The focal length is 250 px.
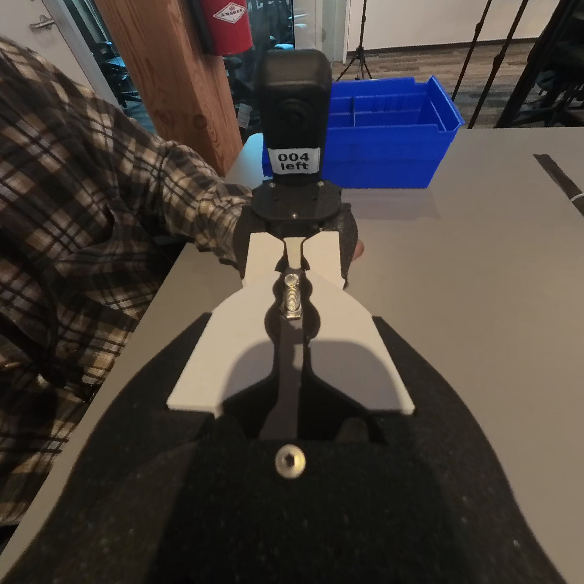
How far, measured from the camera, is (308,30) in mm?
3367

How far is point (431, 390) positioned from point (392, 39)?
17.250ft

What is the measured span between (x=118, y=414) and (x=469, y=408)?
0.902 ft

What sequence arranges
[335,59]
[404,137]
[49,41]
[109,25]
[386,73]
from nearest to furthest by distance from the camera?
[404,137] → [109,25] → [49,41] → [386,73] → [335,59]

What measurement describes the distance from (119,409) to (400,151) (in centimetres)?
44.5

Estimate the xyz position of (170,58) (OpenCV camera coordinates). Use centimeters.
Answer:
(-26.5, -50.7, 53.3)

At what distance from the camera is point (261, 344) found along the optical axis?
0.267 feet

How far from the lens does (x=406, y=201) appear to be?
409mm

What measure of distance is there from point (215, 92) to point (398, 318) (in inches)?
28.43

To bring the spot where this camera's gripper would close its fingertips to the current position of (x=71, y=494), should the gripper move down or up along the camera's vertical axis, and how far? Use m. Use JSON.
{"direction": "down", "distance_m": 0.048}

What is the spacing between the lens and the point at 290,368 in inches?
10.31

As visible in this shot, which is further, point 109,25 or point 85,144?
point 109,25

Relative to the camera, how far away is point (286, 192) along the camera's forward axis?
205mm

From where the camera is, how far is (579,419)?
0.697 feet

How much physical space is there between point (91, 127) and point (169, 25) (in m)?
0.39

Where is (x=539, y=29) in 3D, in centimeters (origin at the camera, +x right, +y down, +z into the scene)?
(329.2, -349.5, 326.4)

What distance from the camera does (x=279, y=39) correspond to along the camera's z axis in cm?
241.8

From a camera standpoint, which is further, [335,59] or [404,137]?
[335,59]

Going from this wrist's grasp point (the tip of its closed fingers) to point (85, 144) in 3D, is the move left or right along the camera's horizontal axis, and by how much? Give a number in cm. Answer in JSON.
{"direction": "left", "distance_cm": 24.7}

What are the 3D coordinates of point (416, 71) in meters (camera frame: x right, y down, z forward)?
(1.561, -2.763, 3.063)

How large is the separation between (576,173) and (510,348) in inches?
15.56

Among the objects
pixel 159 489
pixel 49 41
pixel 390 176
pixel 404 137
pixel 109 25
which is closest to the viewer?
pixel 159 489

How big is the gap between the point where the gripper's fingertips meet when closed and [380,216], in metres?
0.31

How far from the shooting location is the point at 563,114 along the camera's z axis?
1835 millimetres

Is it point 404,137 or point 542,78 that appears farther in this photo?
point 542,78

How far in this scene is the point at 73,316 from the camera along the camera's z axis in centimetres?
27.5

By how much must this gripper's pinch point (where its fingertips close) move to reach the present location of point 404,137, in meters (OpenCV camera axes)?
(0.162, -0.214, 0.209)
